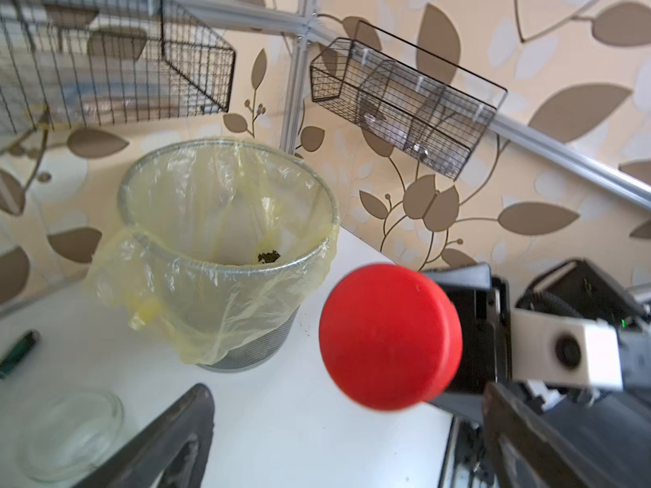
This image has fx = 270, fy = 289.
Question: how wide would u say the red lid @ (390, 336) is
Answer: 0.069m

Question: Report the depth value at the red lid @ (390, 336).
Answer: 0.126m

